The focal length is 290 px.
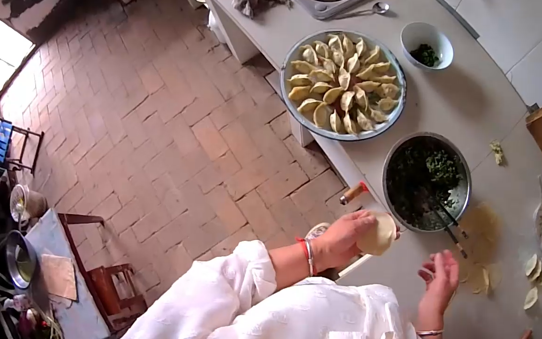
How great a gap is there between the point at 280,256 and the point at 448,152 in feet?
1.463

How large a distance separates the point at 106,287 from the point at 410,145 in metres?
1.411

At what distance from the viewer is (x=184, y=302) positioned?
28.7 centimetres

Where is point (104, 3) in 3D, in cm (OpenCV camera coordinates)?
(-139.9, -142.4, 184.8)

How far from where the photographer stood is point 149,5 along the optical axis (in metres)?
1.854

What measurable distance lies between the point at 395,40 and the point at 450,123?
0.860 ft

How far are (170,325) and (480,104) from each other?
0.831 metres

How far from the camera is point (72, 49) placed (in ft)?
6.373

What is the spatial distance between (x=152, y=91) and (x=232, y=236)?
3.276 ft

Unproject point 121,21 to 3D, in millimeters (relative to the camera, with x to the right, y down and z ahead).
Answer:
(-1179, -1194, 1858)

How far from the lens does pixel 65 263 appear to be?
3.384 feet

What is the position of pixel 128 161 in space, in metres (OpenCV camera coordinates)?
(-0.845, -0.055, 1.564)

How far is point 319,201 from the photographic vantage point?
1.353 meters

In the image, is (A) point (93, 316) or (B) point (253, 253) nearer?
(B) point (253, 253)

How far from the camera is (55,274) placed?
1.035m

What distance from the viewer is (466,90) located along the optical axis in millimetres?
625

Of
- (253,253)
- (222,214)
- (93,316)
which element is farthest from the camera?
(222,214)

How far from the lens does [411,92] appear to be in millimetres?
661

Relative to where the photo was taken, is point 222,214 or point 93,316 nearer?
point 93,316

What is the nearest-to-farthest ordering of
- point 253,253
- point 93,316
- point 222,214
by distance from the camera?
1. point 253,253
2. point 93,316
3. point 222,214

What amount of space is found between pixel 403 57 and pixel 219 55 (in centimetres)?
118.0

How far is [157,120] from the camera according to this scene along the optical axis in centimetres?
157.1
